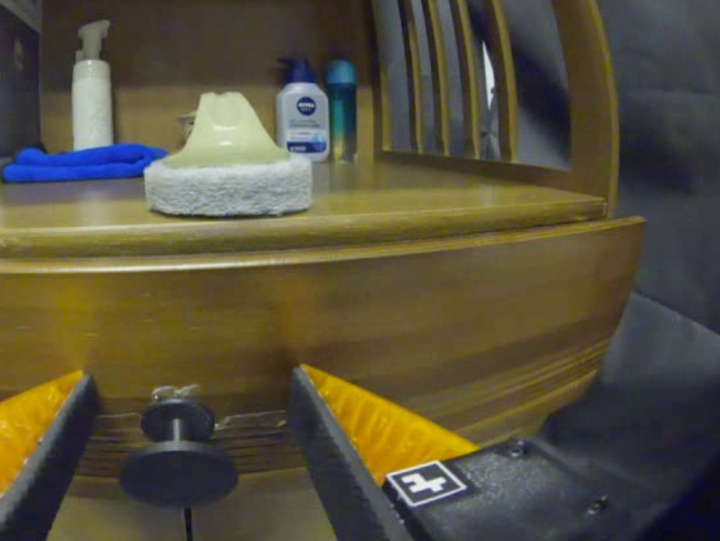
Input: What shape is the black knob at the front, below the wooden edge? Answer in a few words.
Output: Round, like a disc
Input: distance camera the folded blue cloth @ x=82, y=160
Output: 28.1 cm
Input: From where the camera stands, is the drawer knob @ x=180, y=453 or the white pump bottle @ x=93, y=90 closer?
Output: the drawer knob
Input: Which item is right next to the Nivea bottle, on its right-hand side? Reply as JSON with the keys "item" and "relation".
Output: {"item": "teal-capped bottle", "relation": "right of the Nivea bottle"}
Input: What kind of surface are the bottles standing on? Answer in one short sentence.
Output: They are standing on a brown wooden surface.
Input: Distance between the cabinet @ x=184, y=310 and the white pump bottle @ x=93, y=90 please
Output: 37.3 cm
